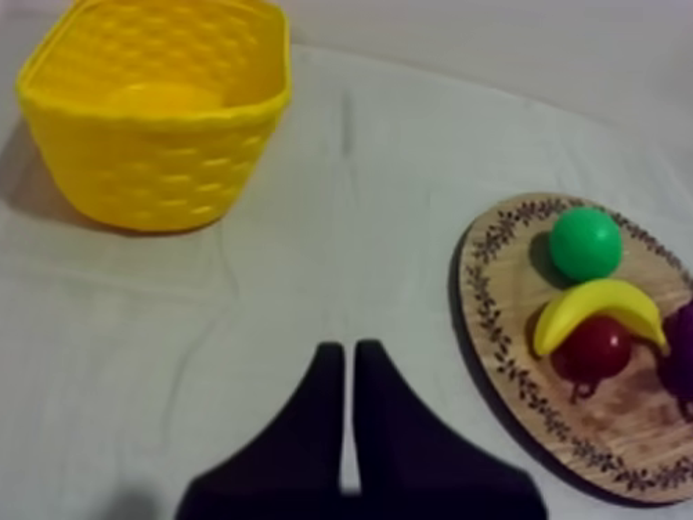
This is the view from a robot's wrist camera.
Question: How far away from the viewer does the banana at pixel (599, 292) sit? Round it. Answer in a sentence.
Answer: The depth of the banana at pixel (599, 292) is 40 centimeters.

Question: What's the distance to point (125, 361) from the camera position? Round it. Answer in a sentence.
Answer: Point (125, 361) has a depth from the camera of 31 centimeters.

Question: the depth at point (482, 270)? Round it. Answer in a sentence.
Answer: Point (482, 270) has a depth from the camera of 43 centimeters.

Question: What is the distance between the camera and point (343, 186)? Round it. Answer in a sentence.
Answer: The camera sees point (343, 186) at a depth of 48 centimeters.

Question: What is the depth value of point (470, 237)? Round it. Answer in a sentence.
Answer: Point (470, 237) sits 45 centimeters from the camera.

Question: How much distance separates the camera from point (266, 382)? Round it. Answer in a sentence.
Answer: The range from the camera to point (266, 382) is 33 centimeters.

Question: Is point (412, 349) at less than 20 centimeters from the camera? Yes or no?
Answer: No

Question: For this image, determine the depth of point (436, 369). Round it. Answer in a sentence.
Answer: In camera coordinates, point (436, 369) has a depth of 37 centimeters.

